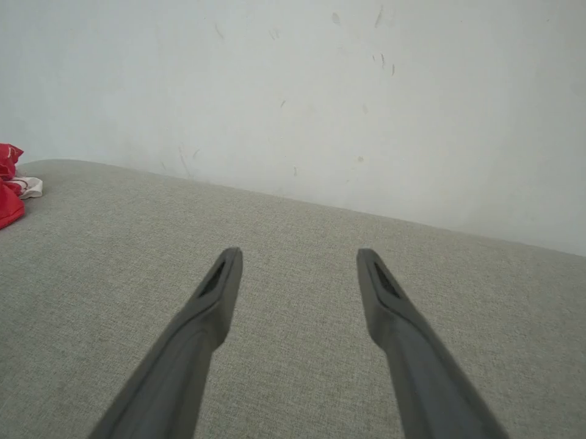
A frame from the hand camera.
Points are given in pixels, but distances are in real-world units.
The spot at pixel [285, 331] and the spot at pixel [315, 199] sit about 393 mm from each other.
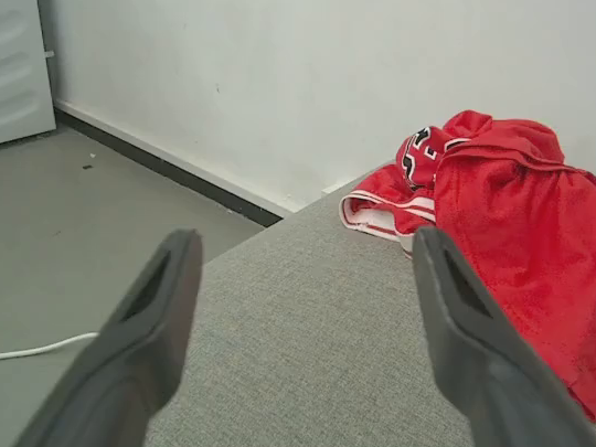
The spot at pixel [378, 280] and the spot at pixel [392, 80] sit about 520 mm from each other.
